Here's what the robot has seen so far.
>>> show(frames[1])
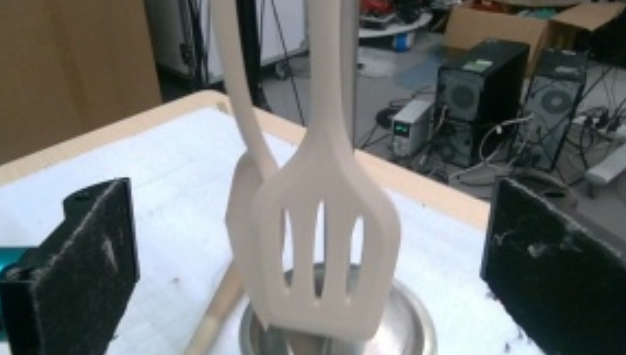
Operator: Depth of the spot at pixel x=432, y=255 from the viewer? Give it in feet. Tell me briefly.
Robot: Depth: 1.5ft.
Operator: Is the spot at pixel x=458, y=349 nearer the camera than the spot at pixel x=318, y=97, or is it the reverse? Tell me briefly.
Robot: Going with the spot at pixel x=318, y=97.
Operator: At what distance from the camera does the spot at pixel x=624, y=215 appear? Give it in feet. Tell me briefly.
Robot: Depth: 5.0ft.
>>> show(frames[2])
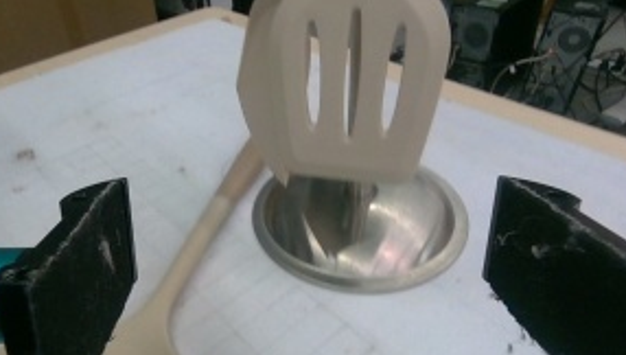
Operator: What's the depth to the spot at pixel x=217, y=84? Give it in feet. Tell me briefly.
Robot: Somewhere near 1.7ft.
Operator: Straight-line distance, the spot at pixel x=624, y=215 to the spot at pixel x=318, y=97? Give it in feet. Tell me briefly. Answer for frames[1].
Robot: ~5.3ft
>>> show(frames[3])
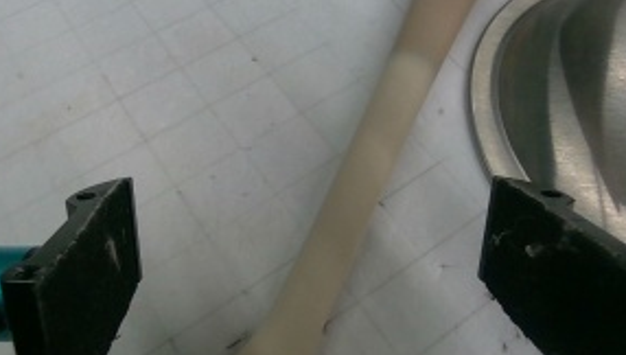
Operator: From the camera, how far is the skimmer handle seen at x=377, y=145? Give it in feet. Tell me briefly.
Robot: Somewhere near 0.5ft.
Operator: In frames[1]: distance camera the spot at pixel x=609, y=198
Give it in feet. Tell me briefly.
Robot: Depth: 5.3ft.
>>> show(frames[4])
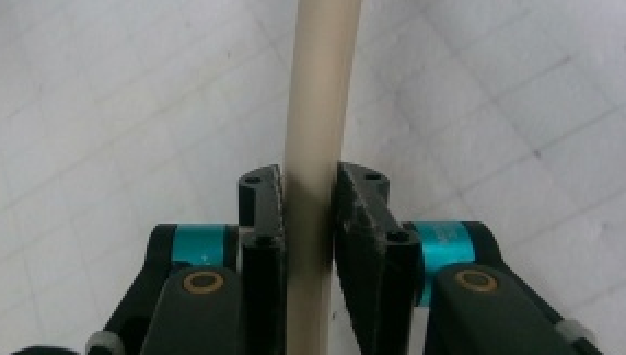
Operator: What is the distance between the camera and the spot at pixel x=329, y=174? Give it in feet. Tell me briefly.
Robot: I'd estimate 0.3ft.
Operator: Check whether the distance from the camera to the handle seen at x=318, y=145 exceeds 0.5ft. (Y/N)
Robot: N
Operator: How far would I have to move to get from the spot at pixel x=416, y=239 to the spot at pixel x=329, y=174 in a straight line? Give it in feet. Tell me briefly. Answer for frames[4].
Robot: The distance is about 0.1ft.
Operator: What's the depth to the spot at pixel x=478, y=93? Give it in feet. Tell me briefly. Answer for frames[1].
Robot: Around 5.3ft.
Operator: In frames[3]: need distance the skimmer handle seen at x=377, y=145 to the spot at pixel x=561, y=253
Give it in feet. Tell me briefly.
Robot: Approximately 0.2ft.
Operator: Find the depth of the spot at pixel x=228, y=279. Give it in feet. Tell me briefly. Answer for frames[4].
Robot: Maybe 0.2ft.
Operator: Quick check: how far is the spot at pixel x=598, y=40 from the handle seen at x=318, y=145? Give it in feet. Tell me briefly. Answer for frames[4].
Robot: About 0.3ft.
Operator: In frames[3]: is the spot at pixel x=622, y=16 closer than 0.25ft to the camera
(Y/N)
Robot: N
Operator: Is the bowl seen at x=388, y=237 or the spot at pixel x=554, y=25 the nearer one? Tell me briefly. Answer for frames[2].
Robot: The bowl seen at x=388, y=237 is in front.
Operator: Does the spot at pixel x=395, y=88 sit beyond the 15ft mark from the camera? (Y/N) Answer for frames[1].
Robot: N
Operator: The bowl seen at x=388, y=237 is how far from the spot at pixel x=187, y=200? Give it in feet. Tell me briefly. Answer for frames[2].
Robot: roughly 0.5ft
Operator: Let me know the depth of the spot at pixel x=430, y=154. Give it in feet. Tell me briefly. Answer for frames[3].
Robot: Somewhere near 0.5ft.
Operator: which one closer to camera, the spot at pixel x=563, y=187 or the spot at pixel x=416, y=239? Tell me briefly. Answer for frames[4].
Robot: The spot at pixel x=416, y=239, it seems.
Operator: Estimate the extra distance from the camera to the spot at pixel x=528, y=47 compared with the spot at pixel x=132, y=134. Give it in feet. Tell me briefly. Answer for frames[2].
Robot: 4.3ft behind.
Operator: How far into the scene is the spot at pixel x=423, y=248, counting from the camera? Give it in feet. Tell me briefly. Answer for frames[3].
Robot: 0.5ft from the camera.
